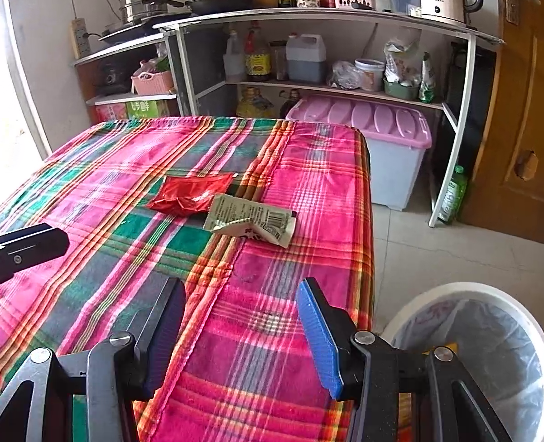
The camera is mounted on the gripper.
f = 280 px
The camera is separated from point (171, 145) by 41 cm.
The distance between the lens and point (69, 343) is 16 cm.
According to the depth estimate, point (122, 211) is 29 cm from the camera.
